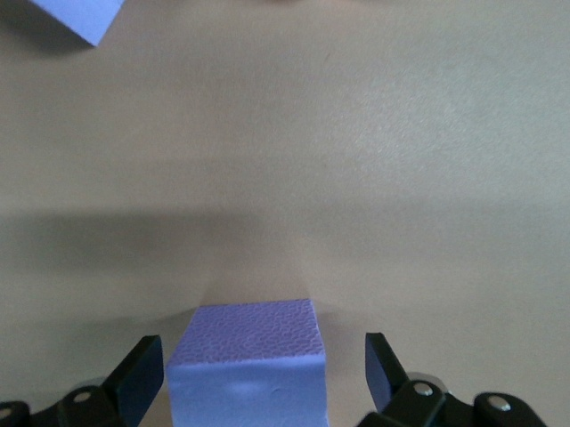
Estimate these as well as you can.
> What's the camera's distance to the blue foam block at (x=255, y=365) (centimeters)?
12.3 centimeters
